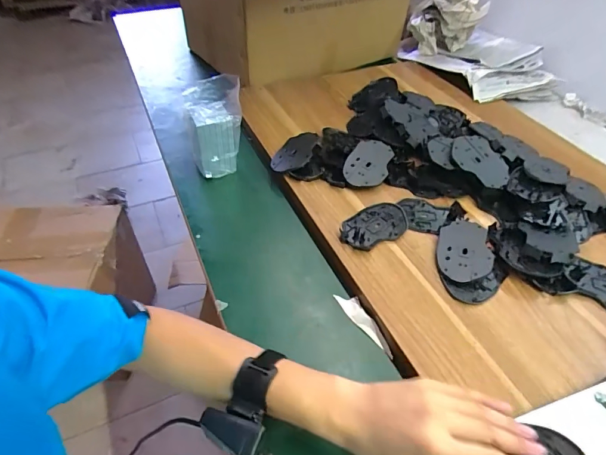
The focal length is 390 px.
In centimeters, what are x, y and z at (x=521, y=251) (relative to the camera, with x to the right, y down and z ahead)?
(30.9, 3.3, 55.8)

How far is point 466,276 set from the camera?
21.33 inches

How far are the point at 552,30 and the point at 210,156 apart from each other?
1.01 metres

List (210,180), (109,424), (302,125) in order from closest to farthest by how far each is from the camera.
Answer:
(210,180), (302,125), (109,424)

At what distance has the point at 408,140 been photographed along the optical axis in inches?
28.87

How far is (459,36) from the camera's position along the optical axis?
1087mm

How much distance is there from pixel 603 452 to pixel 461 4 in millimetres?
1004

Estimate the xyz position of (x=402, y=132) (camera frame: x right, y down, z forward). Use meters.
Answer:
(0.187, -0.179, 0.743)

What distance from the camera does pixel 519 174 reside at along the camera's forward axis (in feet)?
2.25

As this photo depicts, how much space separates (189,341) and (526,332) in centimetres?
41.3

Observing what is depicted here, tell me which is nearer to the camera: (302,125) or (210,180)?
(210,180)

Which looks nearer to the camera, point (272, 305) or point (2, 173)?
point (272, 305)

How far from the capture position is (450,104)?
3.040 ft

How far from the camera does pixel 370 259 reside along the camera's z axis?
1.850 feet

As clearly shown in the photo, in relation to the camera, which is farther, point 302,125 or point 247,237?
point 302,125

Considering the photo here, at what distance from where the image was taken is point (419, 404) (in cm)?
32.5

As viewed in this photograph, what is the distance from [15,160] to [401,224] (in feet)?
6.33

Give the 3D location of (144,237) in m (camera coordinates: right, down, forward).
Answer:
(-0.643, 0.042, 1.603)

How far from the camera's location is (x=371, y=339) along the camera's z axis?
20.00 inches

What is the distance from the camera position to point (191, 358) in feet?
1.34

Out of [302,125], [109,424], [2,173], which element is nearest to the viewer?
[302,125]

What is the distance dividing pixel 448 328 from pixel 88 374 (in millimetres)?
403

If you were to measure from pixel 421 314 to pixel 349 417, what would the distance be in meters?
0.20
